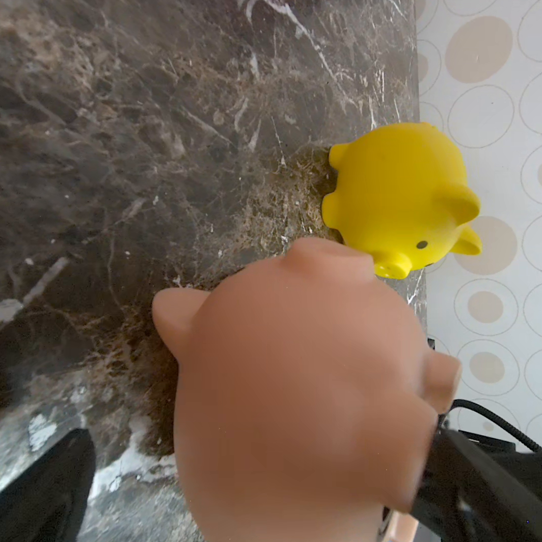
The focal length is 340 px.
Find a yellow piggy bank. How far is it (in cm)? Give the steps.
Position in the image: (401, 207)
Edges: (375, 129), (419, 268)
Apparent span = √((419 − 375)² + (268 − 129)²) = 146 px
Physical span ≈ 10.7 cm
Distance from the camera = focal length × physical span ÷ apparent span = 340 × 10.7 ÷ 146 = 24.9 cm
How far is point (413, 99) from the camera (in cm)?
58.9
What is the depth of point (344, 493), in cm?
9.1
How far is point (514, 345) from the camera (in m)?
0.646
